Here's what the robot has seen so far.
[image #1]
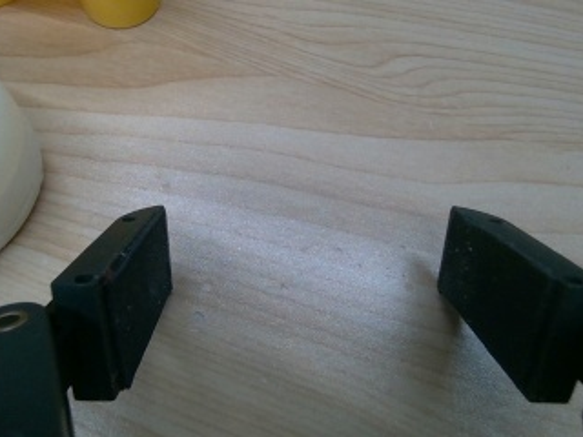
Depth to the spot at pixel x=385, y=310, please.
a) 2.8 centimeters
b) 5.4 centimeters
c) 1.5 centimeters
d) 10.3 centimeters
d
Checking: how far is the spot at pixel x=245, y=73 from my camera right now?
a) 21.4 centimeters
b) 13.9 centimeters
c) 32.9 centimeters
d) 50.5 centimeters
b
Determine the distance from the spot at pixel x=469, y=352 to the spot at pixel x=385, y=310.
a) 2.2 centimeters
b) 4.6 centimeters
a
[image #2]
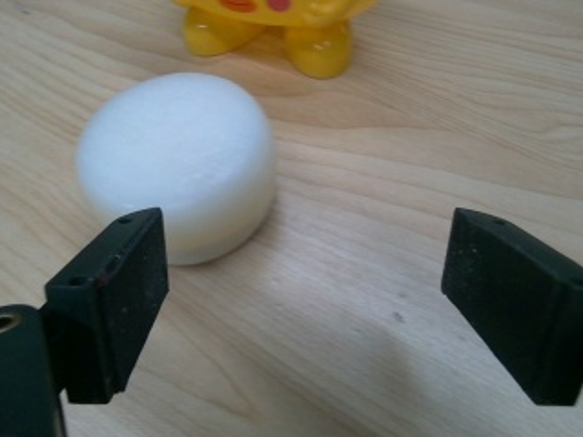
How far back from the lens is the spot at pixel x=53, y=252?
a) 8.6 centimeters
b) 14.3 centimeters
b
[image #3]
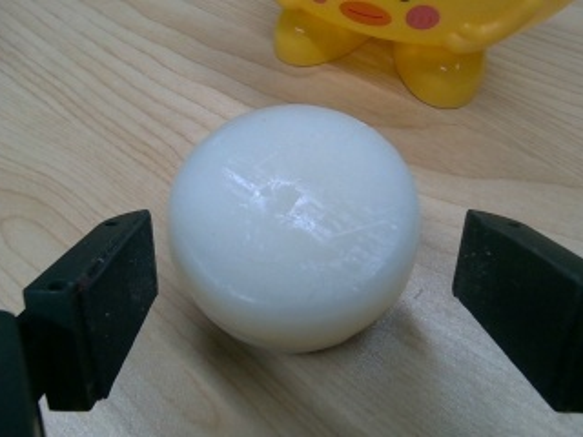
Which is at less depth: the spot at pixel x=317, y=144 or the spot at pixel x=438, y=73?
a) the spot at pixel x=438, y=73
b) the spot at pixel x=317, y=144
b
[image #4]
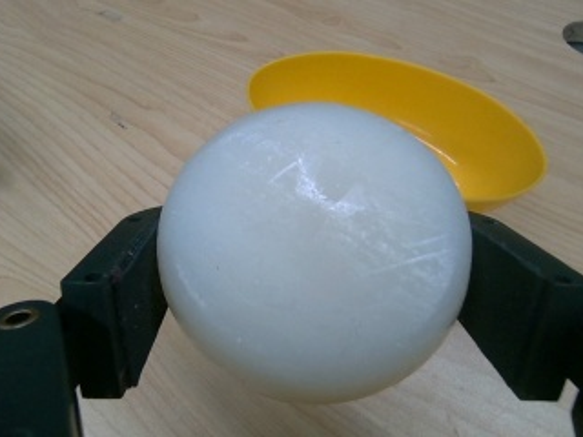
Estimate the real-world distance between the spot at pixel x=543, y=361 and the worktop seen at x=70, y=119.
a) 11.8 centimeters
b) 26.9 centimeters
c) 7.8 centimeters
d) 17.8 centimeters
b
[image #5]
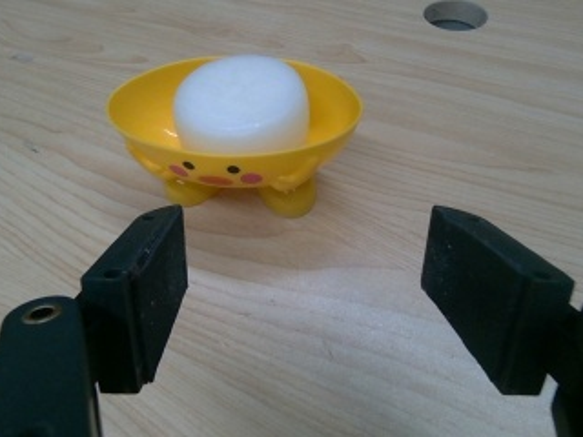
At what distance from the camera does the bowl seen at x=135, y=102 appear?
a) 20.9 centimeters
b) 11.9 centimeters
a
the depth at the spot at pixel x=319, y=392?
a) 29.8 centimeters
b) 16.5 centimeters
b
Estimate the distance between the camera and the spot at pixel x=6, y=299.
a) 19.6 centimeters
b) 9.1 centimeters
a
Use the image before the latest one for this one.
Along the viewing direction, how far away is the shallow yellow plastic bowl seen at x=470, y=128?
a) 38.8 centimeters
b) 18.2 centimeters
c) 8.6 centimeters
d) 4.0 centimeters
b
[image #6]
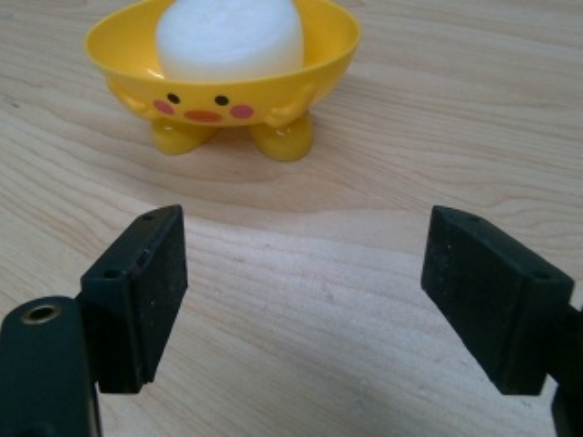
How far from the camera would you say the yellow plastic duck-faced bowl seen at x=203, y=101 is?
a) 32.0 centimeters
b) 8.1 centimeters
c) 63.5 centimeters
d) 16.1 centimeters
d
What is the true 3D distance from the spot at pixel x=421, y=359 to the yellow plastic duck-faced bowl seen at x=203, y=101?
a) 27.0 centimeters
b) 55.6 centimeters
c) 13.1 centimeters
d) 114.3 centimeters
c
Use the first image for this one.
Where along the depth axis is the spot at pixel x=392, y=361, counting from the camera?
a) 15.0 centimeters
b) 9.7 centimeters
b
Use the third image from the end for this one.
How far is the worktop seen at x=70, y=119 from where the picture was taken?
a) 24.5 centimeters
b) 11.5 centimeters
a
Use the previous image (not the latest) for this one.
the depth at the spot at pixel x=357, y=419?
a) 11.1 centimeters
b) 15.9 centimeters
b
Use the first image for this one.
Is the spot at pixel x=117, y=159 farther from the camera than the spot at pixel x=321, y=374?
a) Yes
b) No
a
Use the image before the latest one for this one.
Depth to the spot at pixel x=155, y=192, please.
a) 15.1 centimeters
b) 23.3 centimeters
b
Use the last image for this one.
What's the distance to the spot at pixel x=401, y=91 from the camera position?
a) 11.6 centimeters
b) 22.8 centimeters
b
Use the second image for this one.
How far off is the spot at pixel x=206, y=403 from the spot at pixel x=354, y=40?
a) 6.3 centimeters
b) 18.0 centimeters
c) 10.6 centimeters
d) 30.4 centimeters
b
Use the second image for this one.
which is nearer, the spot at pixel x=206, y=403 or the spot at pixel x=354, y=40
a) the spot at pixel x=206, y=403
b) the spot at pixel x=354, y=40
a
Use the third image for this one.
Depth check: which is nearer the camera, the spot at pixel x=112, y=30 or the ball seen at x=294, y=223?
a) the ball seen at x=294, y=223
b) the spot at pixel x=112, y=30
a
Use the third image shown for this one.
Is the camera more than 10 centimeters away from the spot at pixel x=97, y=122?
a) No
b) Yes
b
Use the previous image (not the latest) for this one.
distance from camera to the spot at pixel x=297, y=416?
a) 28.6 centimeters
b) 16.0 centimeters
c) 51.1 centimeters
b
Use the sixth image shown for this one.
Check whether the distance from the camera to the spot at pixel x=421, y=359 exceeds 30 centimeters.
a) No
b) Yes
a
